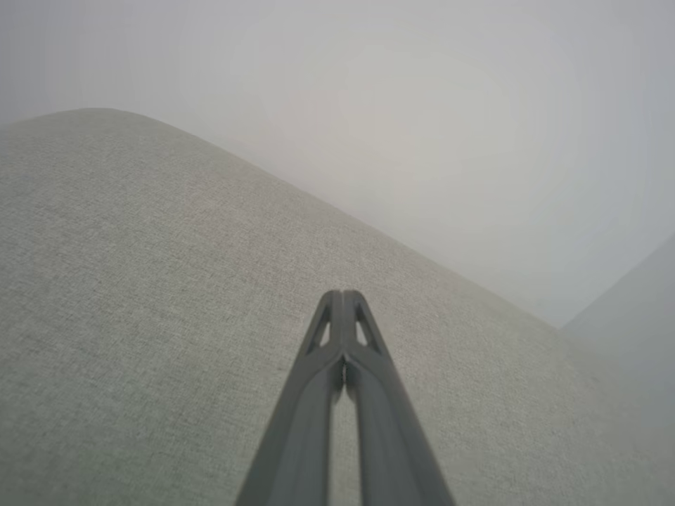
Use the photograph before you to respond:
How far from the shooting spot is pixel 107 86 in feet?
2.064

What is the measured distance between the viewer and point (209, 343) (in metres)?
0.221

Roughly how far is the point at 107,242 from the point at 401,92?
0.516 meters

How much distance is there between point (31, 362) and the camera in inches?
6.68

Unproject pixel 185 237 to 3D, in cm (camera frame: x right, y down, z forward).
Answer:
(-12.4, -1.3, 28.4)

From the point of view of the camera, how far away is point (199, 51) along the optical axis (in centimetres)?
58.5

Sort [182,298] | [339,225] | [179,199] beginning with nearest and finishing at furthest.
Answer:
[182,298] < [179,199] < [339,225]

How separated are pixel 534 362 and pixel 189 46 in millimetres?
710

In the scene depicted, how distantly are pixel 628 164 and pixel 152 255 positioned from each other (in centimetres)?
78.3

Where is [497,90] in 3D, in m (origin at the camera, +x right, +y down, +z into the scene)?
(0.272, -0.278, 0.565)

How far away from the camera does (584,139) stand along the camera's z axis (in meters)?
0.593

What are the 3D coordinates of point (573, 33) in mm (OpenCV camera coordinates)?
(367, -343, 500)

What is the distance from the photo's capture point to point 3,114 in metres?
0.678

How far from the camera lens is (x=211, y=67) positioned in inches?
23.49

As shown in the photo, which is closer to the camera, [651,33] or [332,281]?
[332,281]

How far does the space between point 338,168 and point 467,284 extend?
1.098ft

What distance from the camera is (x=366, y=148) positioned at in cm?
64.4

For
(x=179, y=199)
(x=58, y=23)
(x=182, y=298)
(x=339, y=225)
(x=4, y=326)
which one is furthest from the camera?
(x=58, y=23)

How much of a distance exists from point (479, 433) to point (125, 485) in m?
0.236

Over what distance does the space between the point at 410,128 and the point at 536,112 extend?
0.722 ft

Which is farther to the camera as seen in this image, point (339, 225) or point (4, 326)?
point (339, 225)

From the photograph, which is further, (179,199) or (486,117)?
(486,117)

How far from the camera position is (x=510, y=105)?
57.6 centimetres
